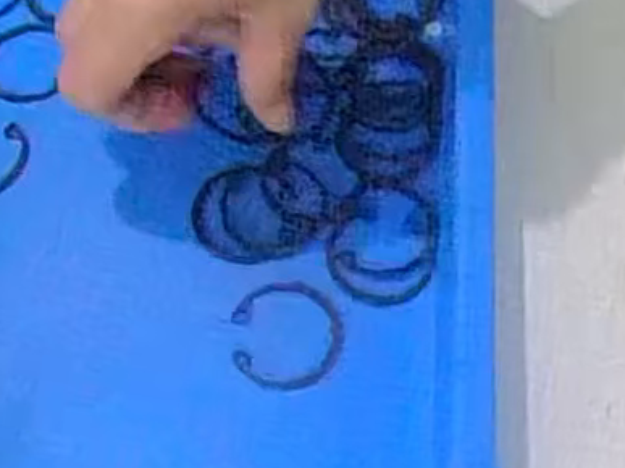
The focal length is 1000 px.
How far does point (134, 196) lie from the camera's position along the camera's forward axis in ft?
1.13

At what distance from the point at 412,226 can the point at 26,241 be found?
12.9 cm

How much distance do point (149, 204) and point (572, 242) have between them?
0.472 ft

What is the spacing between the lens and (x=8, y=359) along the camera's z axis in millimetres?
318

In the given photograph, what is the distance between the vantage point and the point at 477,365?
0.32 meters

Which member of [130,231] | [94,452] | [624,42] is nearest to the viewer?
[94,452]

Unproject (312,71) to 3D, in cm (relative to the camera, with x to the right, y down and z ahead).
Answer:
(0.0, -5.9, 36.6)

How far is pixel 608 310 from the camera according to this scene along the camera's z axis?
32.4 centimetres

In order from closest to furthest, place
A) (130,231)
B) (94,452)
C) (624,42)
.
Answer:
(94,452), (130,231), (624,42)

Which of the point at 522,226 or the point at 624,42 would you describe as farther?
the point at 624,42

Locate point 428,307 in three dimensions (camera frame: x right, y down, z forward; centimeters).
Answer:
(3.8, 2.4, 32.4)

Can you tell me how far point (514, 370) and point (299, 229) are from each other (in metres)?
0.09

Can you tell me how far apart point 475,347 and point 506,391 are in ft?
0.06

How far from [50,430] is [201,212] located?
0.09 meters

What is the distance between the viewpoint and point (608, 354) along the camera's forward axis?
316mm

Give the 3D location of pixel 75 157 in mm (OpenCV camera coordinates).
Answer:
(-82, -27, 354)

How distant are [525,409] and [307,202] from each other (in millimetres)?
100

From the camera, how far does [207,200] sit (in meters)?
0.34

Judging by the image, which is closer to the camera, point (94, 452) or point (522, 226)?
point (94, 452)

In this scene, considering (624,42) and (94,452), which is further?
(624,42)

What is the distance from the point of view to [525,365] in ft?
1.04

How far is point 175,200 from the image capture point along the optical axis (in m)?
0.34

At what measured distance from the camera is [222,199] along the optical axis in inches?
13.45
